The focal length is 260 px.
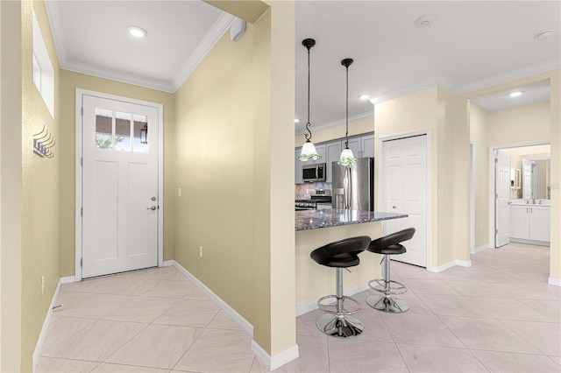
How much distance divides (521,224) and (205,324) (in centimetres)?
680

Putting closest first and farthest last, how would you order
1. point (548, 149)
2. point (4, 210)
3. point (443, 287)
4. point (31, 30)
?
point (4, 210), point (31, 30), point (443, 287), point (548, 149)

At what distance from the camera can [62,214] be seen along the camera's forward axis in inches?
125

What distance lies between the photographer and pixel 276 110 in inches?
67.1

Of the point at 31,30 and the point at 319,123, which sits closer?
the point at 31,30

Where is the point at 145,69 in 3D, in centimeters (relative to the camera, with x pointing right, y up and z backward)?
(-176, 153, -336)

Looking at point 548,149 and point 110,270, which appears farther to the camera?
point 548,149

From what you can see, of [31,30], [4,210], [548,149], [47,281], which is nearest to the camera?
[4,210]

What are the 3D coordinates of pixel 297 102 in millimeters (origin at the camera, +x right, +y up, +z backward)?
(318, 1558, -4789)

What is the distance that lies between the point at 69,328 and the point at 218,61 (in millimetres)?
2751

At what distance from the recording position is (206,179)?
9.36ft

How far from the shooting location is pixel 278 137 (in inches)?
67.4

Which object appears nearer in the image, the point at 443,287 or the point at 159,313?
the point at 159,313

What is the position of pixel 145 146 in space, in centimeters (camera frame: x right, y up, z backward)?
(-196, 58, -373)

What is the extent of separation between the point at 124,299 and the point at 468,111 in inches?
212

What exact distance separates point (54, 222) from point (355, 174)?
14.1 ft

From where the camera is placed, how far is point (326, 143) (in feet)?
20.0

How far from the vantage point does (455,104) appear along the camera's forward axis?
4043 mm

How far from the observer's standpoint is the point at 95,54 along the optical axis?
9.82 ft

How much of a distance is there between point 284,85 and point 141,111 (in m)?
2.83

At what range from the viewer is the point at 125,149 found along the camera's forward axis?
3.59 m

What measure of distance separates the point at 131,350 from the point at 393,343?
195 cm

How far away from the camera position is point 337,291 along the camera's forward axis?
7.08 feet
